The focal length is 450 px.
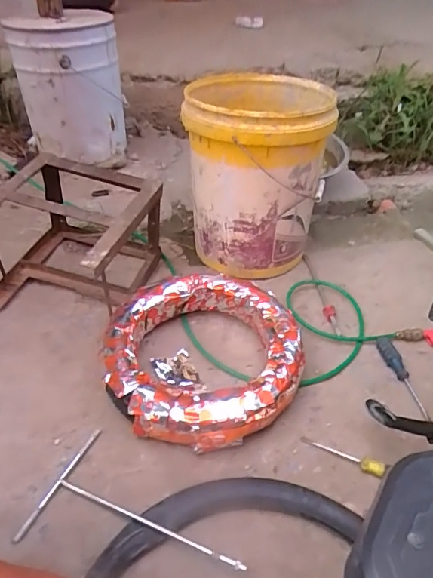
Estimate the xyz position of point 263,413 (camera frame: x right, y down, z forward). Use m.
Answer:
(0.073, 0.194, 0.693)

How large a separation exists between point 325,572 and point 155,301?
0.521m

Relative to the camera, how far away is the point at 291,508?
2.076 feet

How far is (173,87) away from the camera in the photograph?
1.661 m

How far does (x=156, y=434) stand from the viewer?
2.269ft

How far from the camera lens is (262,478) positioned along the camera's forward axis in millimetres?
682

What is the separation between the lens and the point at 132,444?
711 mm

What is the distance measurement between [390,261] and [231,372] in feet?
1.763

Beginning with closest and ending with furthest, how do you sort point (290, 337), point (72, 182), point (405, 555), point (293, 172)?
point (405, 555)
point (290, 337)
point (293, 172)
point (72, 182)

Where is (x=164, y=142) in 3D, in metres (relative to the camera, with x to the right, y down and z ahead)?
(-0.192, -0.538, 1.633)

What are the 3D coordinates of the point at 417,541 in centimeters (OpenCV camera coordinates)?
(15.3, 19.2, 33.9)

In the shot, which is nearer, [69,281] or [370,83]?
[69,281]

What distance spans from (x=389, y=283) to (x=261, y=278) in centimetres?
30.3

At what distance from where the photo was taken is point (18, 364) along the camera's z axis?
82.5 cm

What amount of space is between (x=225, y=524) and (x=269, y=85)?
0.900m

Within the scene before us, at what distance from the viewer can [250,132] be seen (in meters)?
0.803

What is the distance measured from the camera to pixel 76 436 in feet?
2.370

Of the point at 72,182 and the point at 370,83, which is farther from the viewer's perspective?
the point at 370,83

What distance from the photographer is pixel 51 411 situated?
0.753m

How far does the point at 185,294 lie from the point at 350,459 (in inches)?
16.51

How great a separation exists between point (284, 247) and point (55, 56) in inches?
32.80

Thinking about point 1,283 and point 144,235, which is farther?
point 144,235

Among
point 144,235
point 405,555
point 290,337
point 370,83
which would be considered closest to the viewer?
point 405,555
